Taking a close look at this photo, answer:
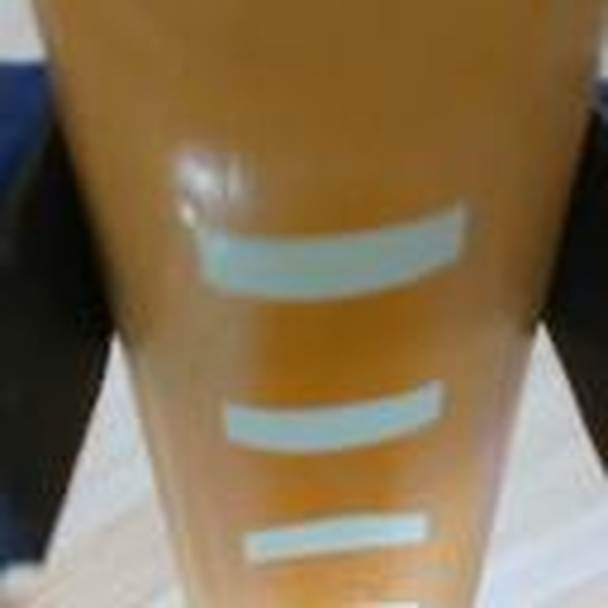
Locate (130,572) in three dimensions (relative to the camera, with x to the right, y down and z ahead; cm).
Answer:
(-5.6, 6.5, 19.1)

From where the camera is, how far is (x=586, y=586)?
0.232 meters

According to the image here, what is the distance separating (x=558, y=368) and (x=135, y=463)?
123mm

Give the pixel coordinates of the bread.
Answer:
(334,334)

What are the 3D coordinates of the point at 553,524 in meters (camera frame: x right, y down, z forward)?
(0.087, 0.059, 0.208)

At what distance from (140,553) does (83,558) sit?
0.68 inches

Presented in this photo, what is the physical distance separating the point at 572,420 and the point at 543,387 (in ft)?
0.057

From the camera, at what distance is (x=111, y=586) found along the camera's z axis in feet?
0.634

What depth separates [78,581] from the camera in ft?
0.624

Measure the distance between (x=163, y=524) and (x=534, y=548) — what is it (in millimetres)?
132

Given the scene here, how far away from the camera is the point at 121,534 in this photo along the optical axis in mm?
181

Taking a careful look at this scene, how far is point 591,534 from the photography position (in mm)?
215

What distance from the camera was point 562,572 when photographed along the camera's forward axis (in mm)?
225

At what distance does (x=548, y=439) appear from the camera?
185 millimetres

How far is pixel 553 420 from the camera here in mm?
181
